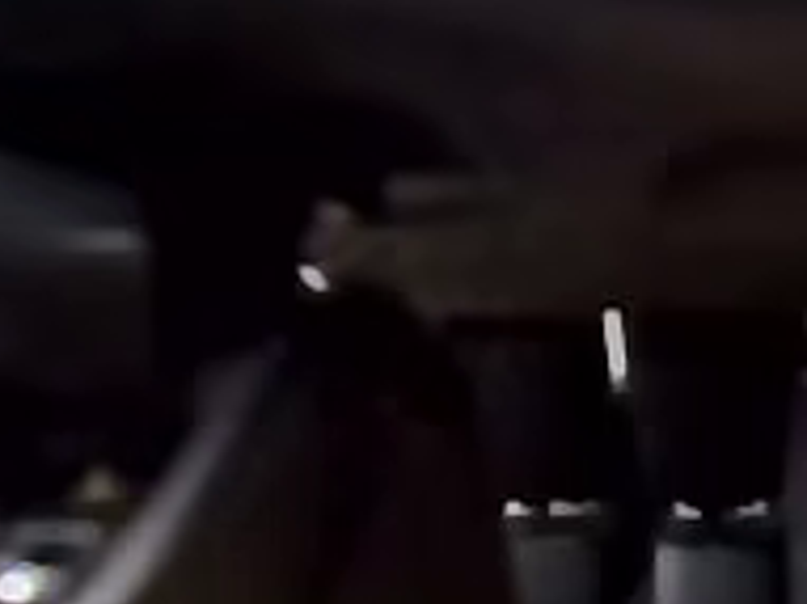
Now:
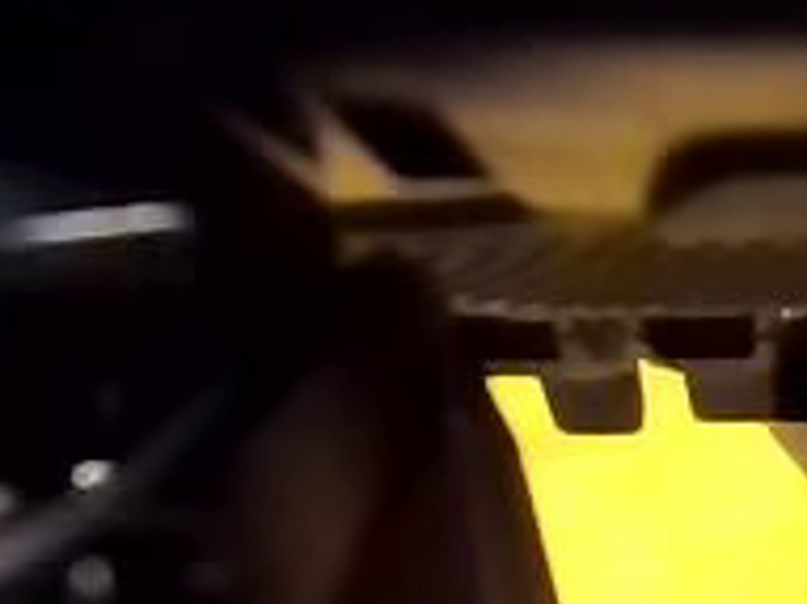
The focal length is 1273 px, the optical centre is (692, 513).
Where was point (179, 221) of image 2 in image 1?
on the gripper
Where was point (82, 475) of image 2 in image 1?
on the gripper
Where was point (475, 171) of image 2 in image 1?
on the gripper
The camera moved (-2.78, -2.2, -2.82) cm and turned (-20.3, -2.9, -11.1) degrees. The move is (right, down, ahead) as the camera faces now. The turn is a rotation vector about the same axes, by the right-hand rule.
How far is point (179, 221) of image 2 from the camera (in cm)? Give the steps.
Match in image 1: it moves with the camera, so can't triangulate
Estimated depth ≈ 5.2 cm
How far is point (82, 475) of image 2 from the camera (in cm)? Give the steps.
Match in image 1: it moves with the camera, so can't triangulate
Estimated depth ≈ 5.1 cm
